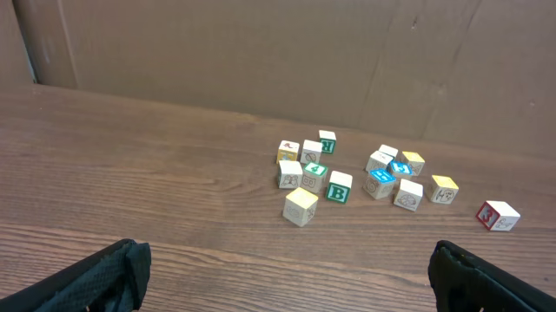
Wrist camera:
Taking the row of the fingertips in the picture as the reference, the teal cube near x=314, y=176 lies above it.
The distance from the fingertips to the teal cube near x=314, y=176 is 30.3cm.
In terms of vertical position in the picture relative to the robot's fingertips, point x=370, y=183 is further up.
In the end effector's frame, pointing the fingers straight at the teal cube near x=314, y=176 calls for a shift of 5.0cm to the right and 12.6cm down.
